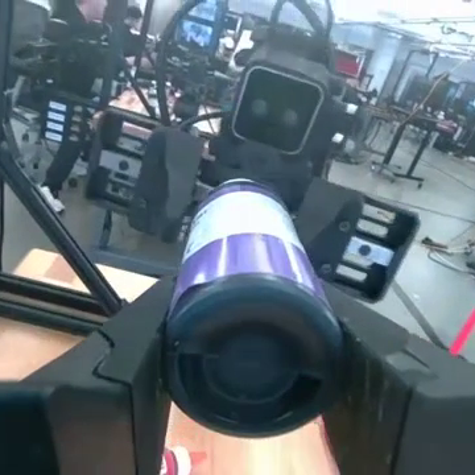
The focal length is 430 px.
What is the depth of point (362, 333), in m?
0.08
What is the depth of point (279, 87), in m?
0.23
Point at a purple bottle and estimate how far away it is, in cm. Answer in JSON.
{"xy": [252, 325], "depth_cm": 7.9}
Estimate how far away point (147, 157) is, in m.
0.23
